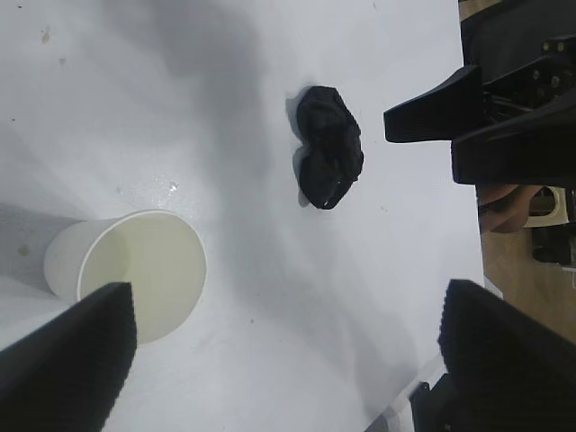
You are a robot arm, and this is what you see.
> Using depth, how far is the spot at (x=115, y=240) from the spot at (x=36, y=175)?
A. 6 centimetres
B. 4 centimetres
A. 6 centimetres
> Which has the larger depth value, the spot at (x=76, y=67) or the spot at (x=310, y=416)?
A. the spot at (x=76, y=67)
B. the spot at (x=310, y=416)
B. the spot at (x=310, y=416)
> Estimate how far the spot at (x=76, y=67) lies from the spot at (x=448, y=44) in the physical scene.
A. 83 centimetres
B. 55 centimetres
B. 55 centimetres
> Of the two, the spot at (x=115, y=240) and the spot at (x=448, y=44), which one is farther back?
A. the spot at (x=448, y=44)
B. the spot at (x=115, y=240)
A. the spot at (x=448, y=44)
